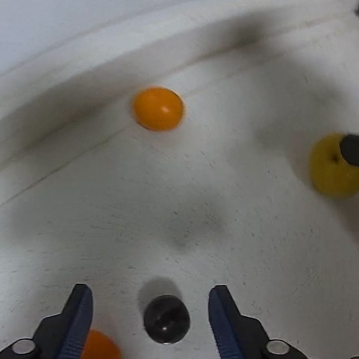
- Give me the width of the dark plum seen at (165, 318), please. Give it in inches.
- 1.0 in.
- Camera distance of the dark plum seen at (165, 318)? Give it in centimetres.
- 14.7 cm.
